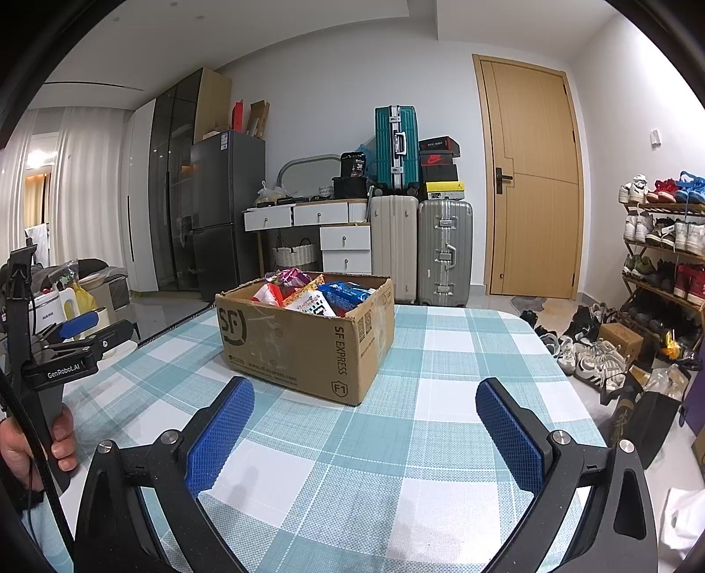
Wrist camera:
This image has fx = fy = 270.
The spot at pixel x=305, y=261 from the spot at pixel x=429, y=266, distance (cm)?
89.0 centimeters

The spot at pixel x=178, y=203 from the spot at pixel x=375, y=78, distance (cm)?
214.2 centimeters

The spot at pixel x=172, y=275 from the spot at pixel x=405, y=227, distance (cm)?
235.2 centimeters

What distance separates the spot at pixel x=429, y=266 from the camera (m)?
1.683 meters

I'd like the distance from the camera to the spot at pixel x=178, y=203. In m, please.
1.995 meters

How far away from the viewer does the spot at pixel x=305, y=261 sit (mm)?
1941 millimeters

